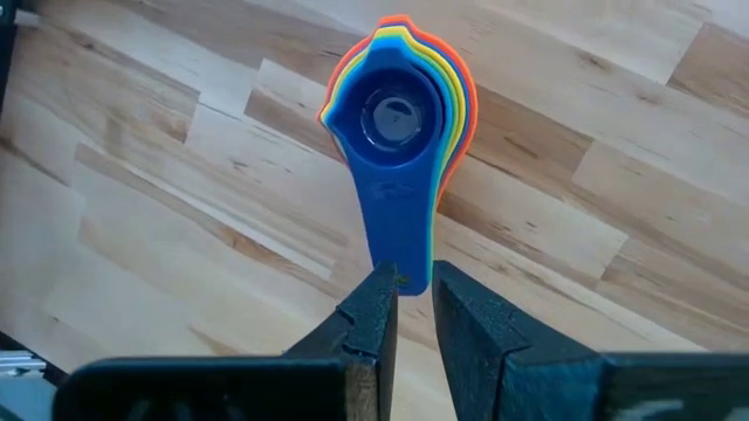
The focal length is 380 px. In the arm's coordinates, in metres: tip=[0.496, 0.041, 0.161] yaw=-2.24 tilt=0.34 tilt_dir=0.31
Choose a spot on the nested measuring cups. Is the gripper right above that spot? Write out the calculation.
Nested measuring cups: pixel (399, 117)
Going straight down, the gripper lands at: (463, 200)
Gap right in the picture ~ -0.031 m
Gap up in the picture ~ 0.052 m
Picture right, in the arm's axes = (cos(yaw), sin(yaw)) = (cos(-2.24), sin(-2.24)) = (-0.620, -0.784)
Picture up, in the arm's axes = (-sin(yaw), cos(yaw)) = (0.784, -0.620)
Move = gap right * picture right + gap up * picture up = -0.031 * (-0.620, -0.784) + 0.052 * (0.784, -0.620) = (0.060, -0.008) m
New position = tip + move = (0.496, 0.041) + (0.060, -0.008) = (0.556, 0.033) m
Distance to move = sqrt(0.060**2 + (-0.008)**2) = 0.061 m
Lined up (within 0.02 m)? 0.061 >= 0.02, so no
